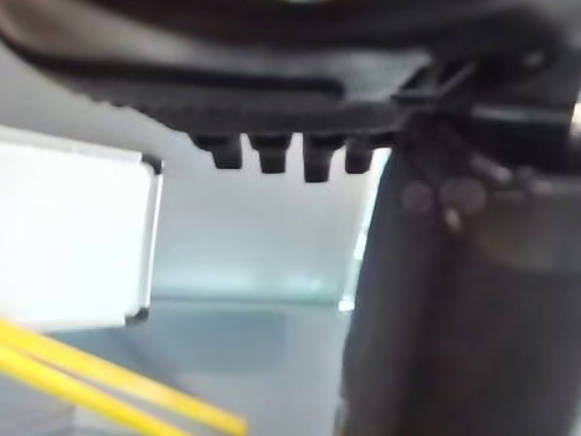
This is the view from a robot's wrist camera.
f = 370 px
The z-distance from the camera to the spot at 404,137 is 6.2 centimeters.
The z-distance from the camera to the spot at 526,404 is 6.1 centimeters.
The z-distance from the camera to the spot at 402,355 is 6.4 centimeters.
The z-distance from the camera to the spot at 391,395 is 6.8 centimeters.
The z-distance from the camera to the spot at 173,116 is 6.7 centimeters.
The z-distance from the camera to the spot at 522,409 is 6.2 centimeters.
